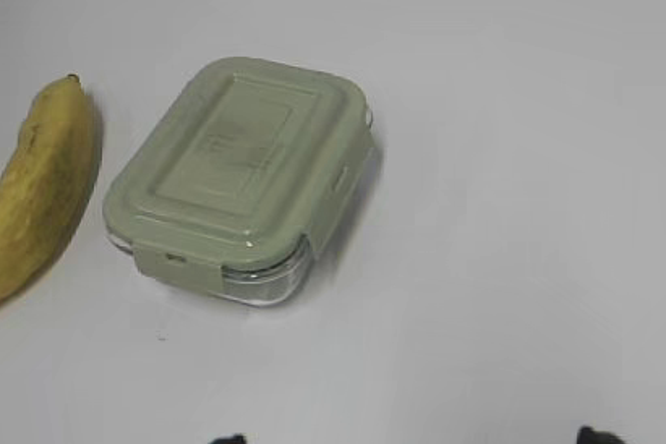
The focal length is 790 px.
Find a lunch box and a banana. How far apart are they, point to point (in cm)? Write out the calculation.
Lunch box: at (242, 180), depth ≈ 39.2 cm
Banana: at (8, 209), depth ≈ 41.0 cm
Offset in the image plane ≈ 12.3 cm
Depth offset = 41.0 − 39.2 = 1.8 cm
Distance = √(offset in the image plane² + depth offset²) = √(12.3² + 1.8²) = 12.4 cm
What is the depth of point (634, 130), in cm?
49.9
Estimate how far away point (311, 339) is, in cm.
41.2
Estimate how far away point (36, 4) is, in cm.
57.4
